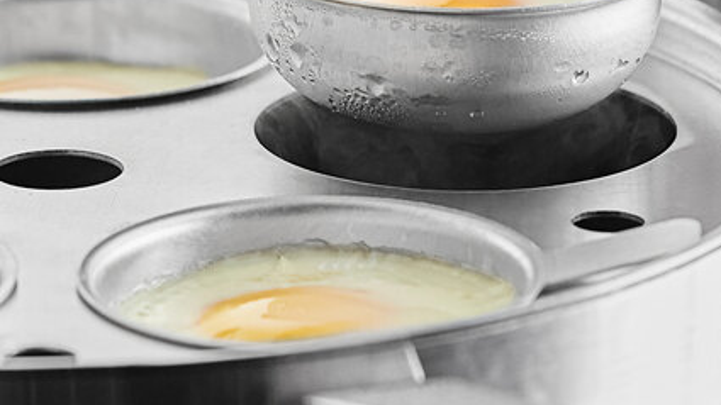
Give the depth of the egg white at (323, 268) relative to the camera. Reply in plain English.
The camera is 0.420 m from the egg white at (323, 268).
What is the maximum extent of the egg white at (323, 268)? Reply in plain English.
0.065 m or so.
